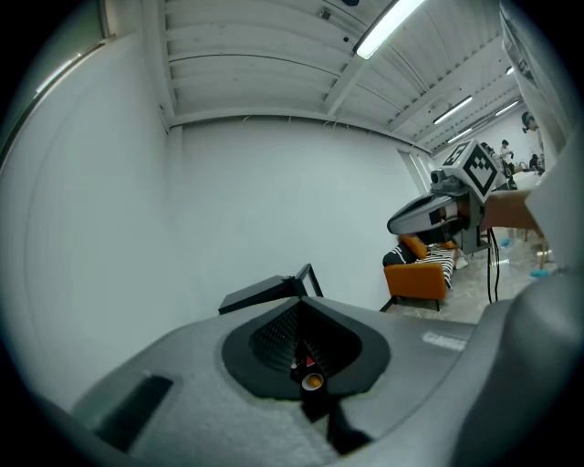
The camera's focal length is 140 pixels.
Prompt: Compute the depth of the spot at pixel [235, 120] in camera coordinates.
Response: about 48 inches

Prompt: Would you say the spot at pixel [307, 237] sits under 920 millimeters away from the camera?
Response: no

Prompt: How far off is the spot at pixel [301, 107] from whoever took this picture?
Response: about 54 inches

